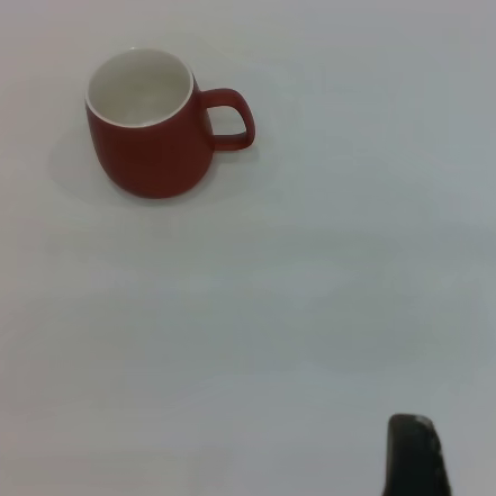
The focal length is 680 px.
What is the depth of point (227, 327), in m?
0.499
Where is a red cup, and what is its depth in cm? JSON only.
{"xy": [151, 128], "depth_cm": 48.6}
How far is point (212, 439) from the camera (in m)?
0.460
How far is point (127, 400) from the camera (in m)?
0.473
